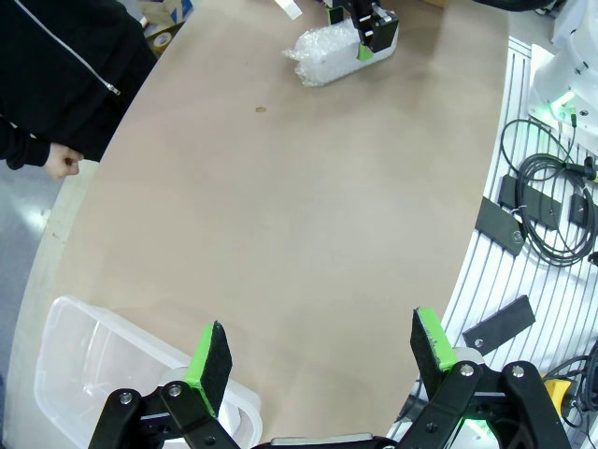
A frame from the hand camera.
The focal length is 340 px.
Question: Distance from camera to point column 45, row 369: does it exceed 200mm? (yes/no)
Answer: Yes

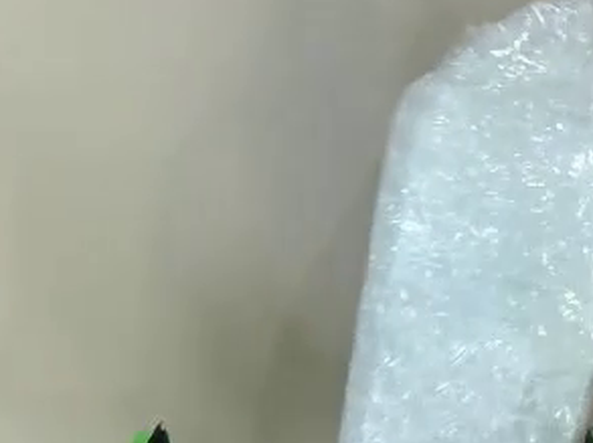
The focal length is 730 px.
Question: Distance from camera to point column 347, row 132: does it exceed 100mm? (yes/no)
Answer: Yes

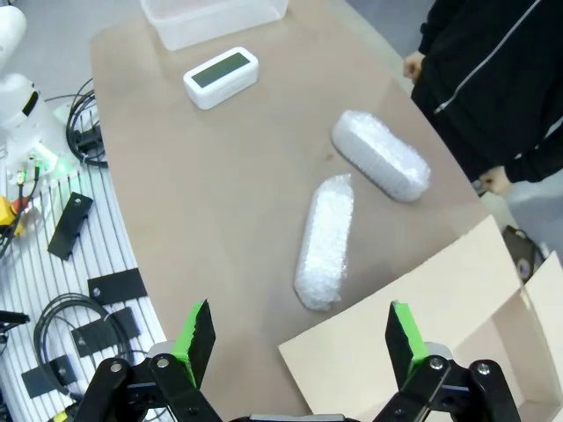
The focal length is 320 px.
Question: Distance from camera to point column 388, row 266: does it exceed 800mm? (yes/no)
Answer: No

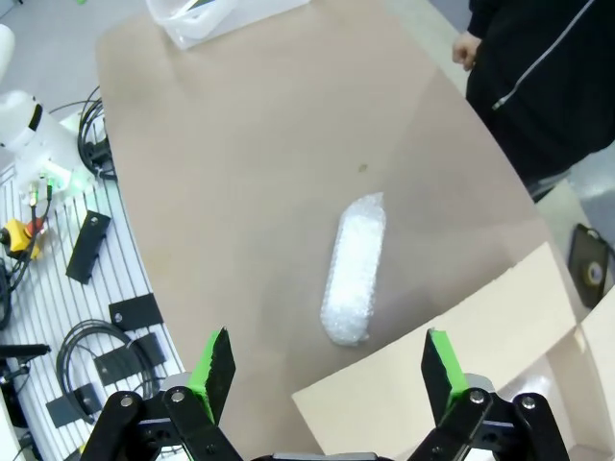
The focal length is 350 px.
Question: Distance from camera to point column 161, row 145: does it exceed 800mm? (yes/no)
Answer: No

